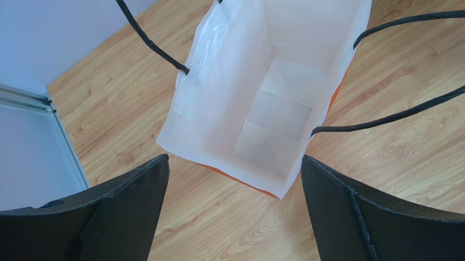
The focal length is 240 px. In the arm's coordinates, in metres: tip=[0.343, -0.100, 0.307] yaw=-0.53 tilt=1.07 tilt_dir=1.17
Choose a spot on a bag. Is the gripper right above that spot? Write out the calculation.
Bag: pixel (273, 49)
Spot straight below the gripper: (271, 171)
Offset right in the picture ≈ 0.010 m
Offset up in the picture ≈ 0.224 m
Picture right, in the arm's axes = (cos(yaw), sin(yaw)) = (cos(-0.53), sin(-0.53)) = (0.863, -0.506)
Picture up, in the arm's axes = (-sin(yaw), cos(yaw)) = (0.506, 0.863)
Move = offset right × picture right + offset up × picture up = 0.010 × (0.863, -0.506) + 0.224 × (0.506, 0.863) = (0.122, 0.188) m
New position = tip + move = (0.343, -0.100) + (0.122, 0.188) = (0.465, 0.088) m
Distance to move = √(0.122² + 0.188²) = 0.224 m
Lined up (within 0.02 m)? 0.224 ≥ 0.02, so no
